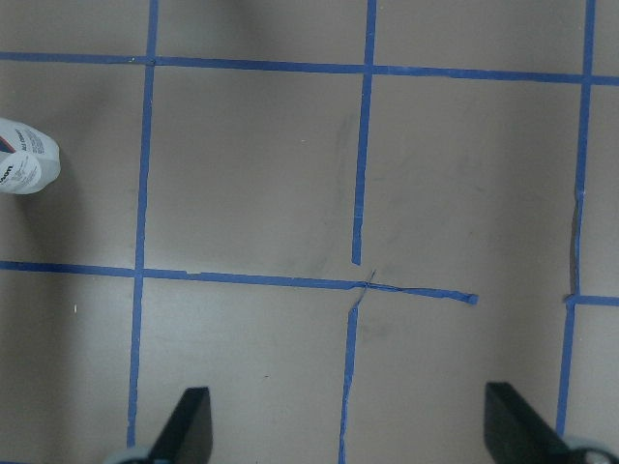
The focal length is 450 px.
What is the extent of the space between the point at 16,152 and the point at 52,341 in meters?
0.221

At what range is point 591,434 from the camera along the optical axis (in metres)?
0.495

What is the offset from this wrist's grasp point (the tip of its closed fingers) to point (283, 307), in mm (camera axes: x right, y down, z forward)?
(-42, 25, 343)

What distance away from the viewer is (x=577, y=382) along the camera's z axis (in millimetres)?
494

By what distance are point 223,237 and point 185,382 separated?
17.2cm

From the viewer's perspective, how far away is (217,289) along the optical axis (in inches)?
19.90

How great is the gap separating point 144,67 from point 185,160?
0.114m

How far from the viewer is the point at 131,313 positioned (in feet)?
1.675

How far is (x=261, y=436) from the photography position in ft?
1.674

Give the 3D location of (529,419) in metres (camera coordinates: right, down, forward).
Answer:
(0.058, 0.050, 0.120)

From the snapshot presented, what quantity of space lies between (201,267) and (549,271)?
0.384 m

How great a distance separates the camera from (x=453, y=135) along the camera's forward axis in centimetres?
48.9

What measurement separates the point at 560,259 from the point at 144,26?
0.525 m

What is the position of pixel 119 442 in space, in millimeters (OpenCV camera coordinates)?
(-221, 241, 517)

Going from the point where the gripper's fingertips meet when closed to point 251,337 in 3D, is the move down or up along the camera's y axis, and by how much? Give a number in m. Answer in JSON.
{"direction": "down", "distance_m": 0.060}

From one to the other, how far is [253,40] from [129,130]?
0.172 meters

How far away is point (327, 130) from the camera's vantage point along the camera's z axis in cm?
49.4

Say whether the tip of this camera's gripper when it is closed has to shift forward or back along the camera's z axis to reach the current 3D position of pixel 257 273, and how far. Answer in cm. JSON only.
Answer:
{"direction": "forward", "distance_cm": 34.3}

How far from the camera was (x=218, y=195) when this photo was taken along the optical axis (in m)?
0.501

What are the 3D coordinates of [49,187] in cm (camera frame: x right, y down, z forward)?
(-29.7, -5.3, 50.9)

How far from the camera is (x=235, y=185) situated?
0.500 metres

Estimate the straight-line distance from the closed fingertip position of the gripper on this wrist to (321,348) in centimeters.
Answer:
35.0
